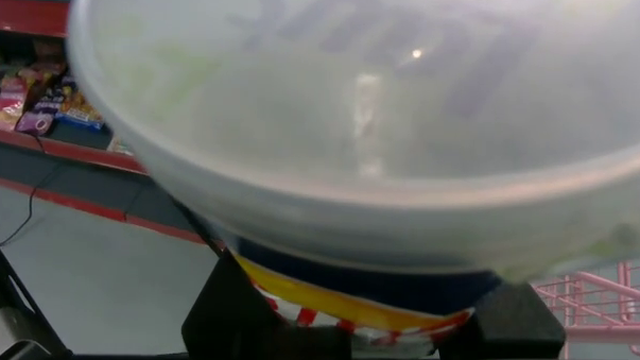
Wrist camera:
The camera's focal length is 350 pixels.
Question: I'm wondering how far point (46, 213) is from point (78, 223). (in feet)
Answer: 0.5

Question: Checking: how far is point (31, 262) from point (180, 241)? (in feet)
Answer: 1.9

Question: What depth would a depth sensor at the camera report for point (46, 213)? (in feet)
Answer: 4.5

